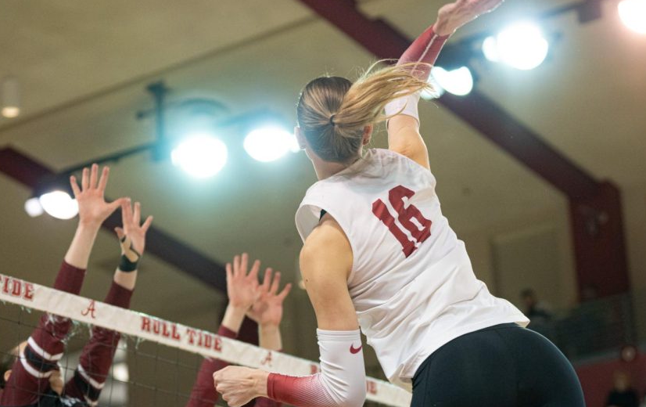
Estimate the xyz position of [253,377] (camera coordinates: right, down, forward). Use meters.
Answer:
(-0.18, 0.46, 3.16)

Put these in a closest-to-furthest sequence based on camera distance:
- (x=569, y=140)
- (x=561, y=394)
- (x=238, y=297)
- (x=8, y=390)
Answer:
(x=561, y=394) → (x=8, y=390) → (x=238, y=297) → (x=569, y=140)

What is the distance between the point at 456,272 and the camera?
3.08 meters

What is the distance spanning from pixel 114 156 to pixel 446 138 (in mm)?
4834

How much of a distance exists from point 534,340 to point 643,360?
16.2 meters

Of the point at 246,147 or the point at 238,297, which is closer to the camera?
the point at 238,297

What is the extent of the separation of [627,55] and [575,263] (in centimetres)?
499

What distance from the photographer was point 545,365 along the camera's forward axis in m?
2.94

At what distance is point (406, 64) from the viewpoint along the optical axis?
3438 mm

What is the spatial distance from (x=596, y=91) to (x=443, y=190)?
376cm

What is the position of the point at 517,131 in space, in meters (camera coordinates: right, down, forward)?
(2.85, -1.06, 17.71)

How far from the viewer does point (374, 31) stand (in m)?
14.5

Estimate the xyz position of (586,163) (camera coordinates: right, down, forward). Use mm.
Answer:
(4209, -630, 19289)

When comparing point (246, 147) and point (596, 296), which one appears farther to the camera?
point (596, 296)

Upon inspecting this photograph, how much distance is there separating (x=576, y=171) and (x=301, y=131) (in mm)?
16572

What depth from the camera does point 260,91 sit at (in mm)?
16368

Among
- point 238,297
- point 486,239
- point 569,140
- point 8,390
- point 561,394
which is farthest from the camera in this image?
point 486,239

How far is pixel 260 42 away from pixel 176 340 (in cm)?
1011

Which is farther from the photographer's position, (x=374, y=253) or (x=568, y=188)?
(x=568, y=188)

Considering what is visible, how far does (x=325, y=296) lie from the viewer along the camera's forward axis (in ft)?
9.86

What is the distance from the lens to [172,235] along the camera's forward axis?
809 inches

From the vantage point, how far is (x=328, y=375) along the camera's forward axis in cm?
308

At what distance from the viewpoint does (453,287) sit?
10.0 ft
